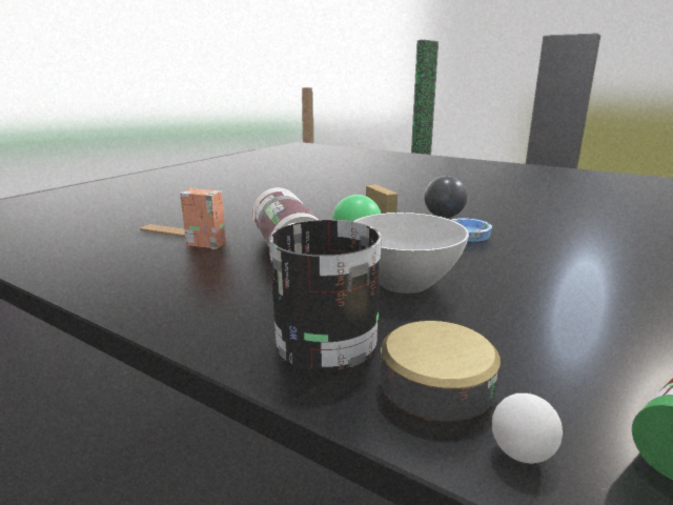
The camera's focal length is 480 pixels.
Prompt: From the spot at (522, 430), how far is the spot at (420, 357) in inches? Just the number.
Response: 3.3

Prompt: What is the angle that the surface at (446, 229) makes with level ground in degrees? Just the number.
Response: 75

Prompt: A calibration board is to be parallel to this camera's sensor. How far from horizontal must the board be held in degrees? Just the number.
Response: 69

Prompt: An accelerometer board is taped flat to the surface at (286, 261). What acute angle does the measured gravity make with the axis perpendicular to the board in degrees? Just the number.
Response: 90

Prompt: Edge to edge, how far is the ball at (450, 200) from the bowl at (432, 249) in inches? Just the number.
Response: 6.8

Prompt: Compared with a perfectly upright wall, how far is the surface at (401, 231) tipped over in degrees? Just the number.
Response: 24

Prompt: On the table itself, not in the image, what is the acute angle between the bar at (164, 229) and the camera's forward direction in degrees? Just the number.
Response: 68

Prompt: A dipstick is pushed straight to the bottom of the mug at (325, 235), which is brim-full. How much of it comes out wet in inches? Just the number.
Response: 3.7

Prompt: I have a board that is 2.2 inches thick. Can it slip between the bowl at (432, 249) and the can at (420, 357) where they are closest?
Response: Yes.

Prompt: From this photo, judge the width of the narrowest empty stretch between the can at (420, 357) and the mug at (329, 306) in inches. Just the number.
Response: 0.8

